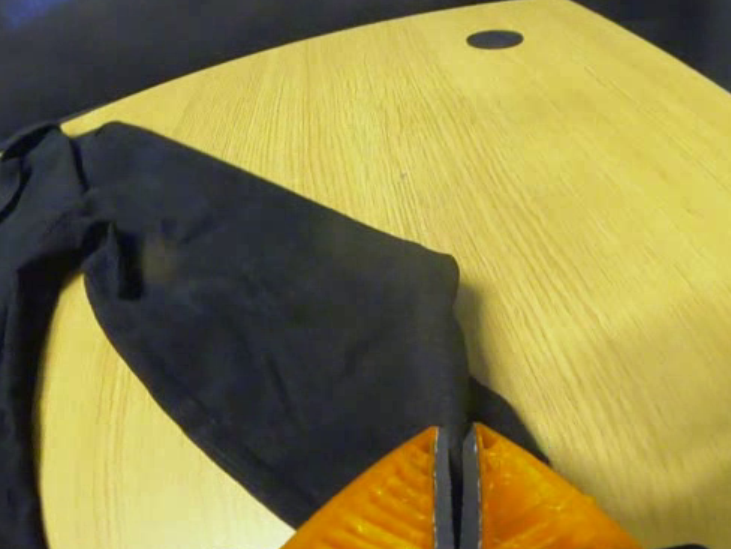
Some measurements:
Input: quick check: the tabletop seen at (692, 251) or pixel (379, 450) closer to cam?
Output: Pixel (379, 450), it seems.
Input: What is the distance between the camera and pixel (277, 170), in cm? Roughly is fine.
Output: It's about 33 centimetres away.
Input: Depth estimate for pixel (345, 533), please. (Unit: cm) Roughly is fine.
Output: Its depth is about 9 centimetres.
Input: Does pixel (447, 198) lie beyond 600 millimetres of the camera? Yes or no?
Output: No
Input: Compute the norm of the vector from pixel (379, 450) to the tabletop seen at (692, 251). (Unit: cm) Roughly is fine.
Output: roughly 18 centimetres
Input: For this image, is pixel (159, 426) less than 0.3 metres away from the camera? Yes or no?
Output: Yes
